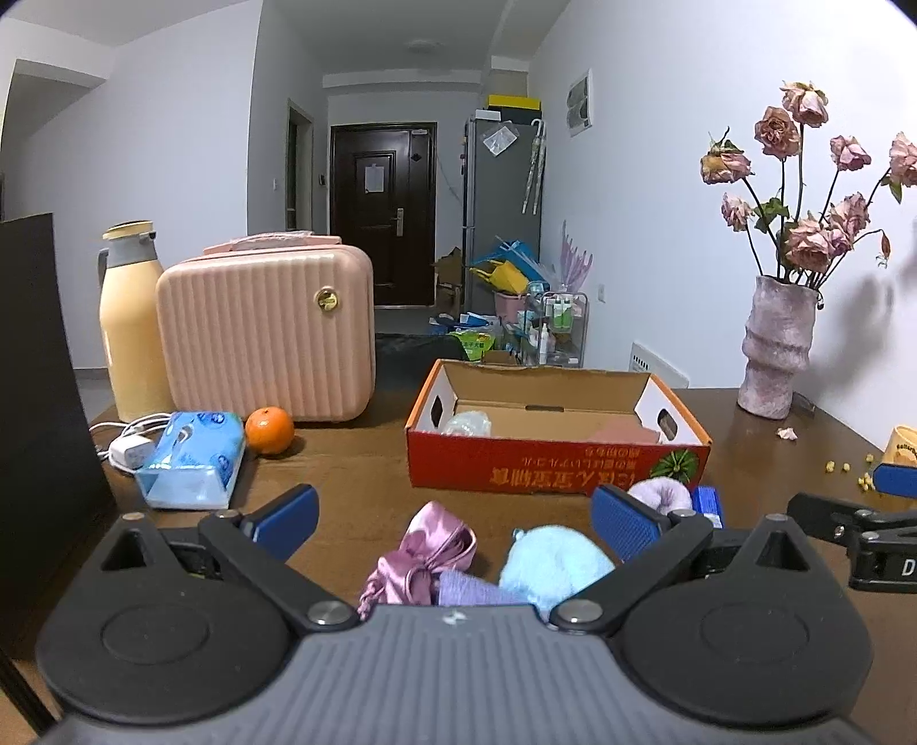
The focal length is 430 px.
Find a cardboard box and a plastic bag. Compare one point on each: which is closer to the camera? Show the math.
Cardboard box: at (543, 449), depth ≈ 41.2 cm
Plastic bag: at (466, 420), depth ≈ 47.4 cm
Compare the depths: 41.2 < 47.4
Answer: cardboard box
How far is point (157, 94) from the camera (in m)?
1.89
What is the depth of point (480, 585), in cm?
28.0
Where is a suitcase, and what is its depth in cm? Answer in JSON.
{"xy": [265, 319], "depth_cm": 49.9}
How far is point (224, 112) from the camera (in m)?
2.04
